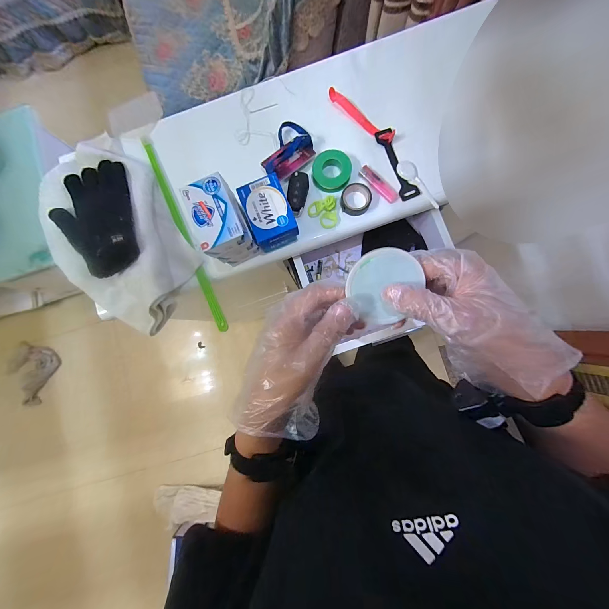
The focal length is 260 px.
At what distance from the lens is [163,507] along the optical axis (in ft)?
4.35

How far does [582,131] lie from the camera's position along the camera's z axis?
61.7 cm

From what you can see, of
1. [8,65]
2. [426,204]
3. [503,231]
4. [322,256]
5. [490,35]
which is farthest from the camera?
[8,65]

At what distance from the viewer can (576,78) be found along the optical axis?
58.1cm

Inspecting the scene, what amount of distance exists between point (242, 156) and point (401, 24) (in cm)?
88.6

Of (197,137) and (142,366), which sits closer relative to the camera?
(197,137)

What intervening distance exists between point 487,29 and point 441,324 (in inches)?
35.46

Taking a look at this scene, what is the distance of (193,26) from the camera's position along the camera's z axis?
114.8cm

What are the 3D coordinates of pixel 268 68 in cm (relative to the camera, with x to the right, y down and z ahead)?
(-14.8, -97.0, 108.2)

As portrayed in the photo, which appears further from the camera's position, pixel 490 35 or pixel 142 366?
pixel 142 366

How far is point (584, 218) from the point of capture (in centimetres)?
66.0

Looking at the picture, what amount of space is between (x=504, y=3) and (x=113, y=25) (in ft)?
7.09

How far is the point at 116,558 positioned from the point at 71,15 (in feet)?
10.16

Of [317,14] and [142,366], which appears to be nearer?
[317,14]

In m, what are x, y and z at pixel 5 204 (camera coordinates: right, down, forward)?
(-1.374, -0.459, 1.211)

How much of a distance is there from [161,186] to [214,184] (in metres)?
0.19

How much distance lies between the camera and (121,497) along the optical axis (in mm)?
1501

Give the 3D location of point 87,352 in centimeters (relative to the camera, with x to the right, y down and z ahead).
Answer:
(-130.4, 29.0, 158.8)

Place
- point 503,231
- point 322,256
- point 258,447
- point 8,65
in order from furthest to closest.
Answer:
point 8,65, point 503,231, point 322,256, point 258,447

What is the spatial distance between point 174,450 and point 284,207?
185.0cm

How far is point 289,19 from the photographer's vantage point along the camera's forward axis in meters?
0.95

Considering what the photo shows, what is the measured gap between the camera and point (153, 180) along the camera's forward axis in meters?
0.48

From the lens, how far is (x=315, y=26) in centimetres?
99.8
